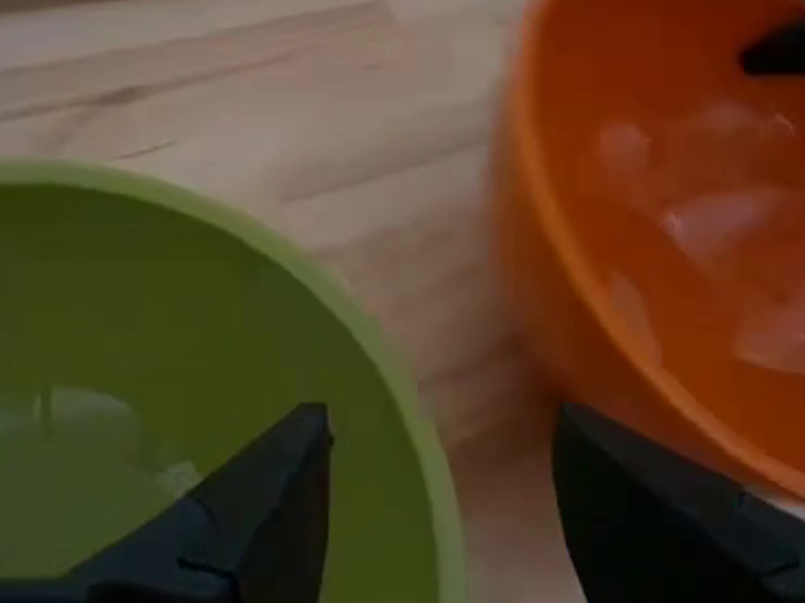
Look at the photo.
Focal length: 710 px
Does the end effector have to travel left to line up with the orange bowl near <762, 288>? Return a boolean. Answer: false
How far ahead along the tool axis is the lime green bowl near <3, 338> from the TCP? (in centimetres) Answer: roughly 8.2 cm
can u tell if the lime green bowl near <3, 338> is left or right of gripper Answer: left
how far do the fingers have to go forward to get to the orange bowl near <762, 288>
(in centimetres) Answer: roughly 18.2 cm
